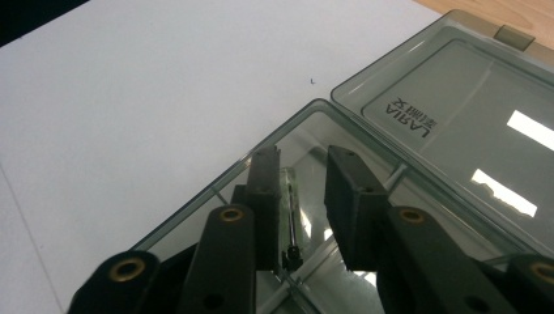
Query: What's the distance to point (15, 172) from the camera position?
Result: 0.18 m.
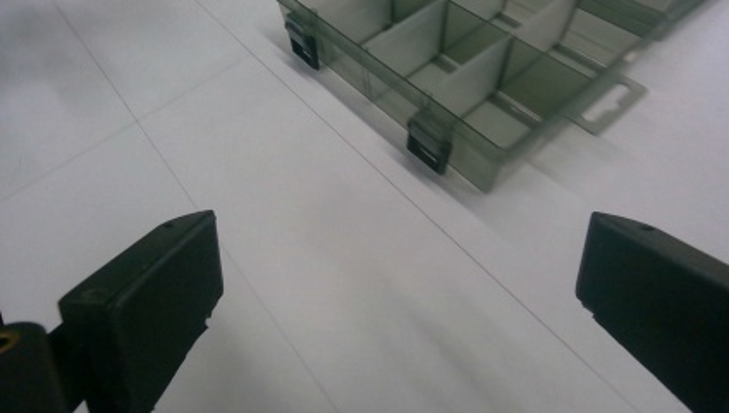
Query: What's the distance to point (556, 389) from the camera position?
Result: 0.15 m.
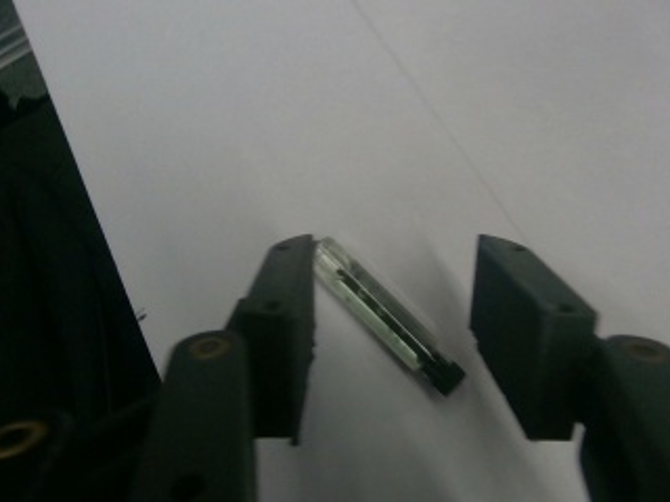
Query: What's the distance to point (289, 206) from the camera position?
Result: 0.14 m.
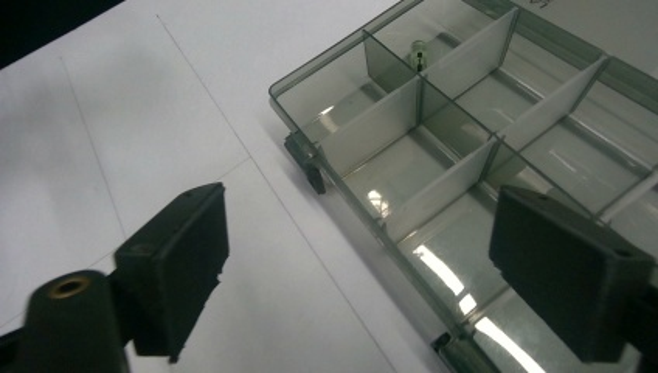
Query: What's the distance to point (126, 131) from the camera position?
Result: 0.25 m.
